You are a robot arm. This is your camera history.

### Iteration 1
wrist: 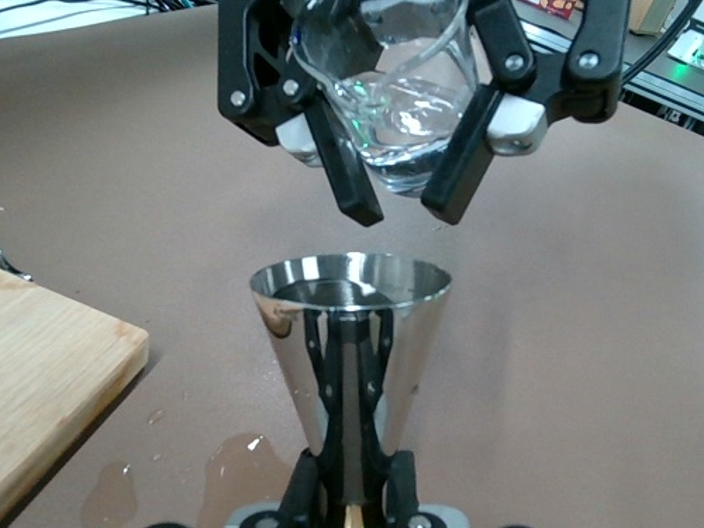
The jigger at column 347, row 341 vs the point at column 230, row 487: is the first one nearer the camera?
yes

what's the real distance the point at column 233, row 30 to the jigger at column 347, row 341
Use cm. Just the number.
14.7

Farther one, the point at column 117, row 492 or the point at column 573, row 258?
point at column 573, row 258


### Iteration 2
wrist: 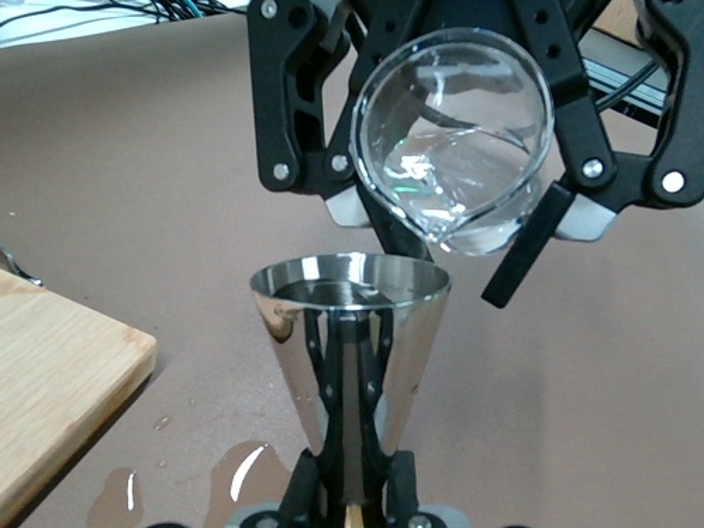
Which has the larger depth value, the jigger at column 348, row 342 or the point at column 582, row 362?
point at column 582, row 362


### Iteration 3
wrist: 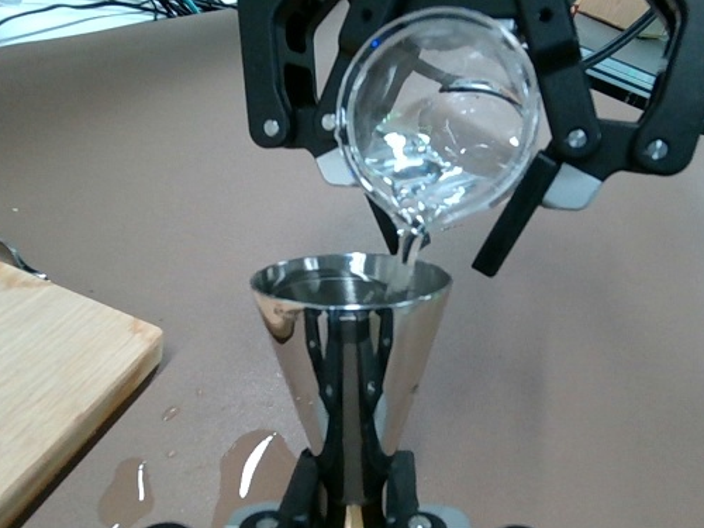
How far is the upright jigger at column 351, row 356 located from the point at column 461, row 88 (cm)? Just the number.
7.9

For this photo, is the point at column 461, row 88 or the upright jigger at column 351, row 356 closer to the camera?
upright jigger at column 351, row 356

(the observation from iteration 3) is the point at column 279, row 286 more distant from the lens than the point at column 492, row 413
no

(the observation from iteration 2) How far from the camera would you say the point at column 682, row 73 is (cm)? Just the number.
14.6

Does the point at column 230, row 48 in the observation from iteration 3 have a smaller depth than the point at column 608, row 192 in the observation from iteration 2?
no

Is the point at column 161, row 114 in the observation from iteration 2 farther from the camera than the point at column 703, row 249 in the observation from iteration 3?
no

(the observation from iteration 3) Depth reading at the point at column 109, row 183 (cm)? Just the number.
35.7

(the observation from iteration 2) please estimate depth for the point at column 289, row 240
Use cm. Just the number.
36.9

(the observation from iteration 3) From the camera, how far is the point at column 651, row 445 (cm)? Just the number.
29.0

